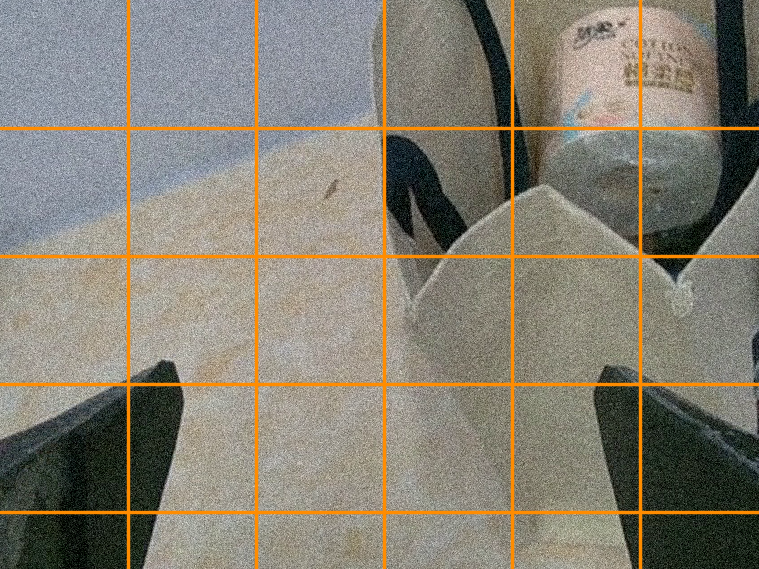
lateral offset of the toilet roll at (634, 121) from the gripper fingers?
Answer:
Right by 5.2 in.
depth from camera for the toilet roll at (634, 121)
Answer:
15.3 in.
